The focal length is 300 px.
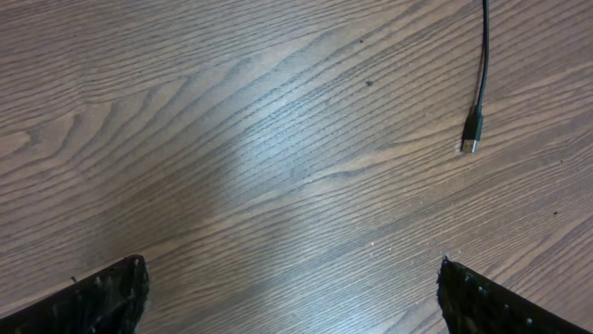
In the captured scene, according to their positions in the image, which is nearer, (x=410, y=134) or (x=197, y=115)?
(x=197, y=115)

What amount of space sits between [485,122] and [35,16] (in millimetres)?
417

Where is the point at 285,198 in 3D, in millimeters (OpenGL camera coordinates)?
(-11, -28, -276)

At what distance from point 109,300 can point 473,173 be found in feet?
1.09

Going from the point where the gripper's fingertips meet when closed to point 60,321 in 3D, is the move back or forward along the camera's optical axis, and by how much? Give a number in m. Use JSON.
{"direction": "back", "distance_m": 0.034}

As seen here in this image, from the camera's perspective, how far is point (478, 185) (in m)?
0.31

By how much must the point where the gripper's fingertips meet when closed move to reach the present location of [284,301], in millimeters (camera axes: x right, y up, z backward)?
(-11, -90, -184)

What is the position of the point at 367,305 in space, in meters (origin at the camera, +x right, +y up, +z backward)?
(0.068, -0.135, -0.294)

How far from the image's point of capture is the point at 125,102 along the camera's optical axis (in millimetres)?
249

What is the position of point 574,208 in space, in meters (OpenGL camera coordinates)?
(0.313, -0.046, -0.338)

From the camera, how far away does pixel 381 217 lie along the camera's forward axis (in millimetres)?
294

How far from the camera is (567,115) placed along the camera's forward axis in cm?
33.3

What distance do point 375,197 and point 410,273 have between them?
0.09 meters

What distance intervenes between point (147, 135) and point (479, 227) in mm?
337

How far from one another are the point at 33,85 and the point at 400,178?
1.068 ft

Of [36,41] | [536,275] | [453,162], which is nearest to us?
[36,41]

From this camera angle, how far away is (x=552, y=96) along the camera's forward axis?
0.33 m

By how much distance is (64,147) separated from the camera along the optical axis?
0.24 meters

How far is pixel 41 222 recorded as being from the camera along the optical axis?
0.786ft

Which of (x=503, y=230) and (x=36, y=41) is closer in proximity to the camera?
(x=36, y=41)

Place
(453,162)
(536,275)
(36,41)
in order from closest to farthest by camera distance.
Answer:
(36,41) < (453,162) < (536,275)

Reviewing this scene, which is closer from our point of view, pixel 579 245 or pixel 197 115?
pixel 197 115

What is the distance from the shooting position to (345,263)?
289 millimetres

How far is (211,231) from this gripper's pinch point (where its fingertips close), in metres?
0.19

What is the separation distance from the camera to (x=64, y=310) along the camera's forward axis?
6.2cm

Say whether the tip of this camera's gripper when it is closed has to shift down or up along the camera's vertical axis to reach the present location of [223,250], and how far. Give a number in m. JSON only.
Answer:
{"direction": "down", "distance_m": 0.039}

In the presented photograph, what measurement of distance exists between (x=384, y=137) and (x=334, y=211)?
0.285 ft
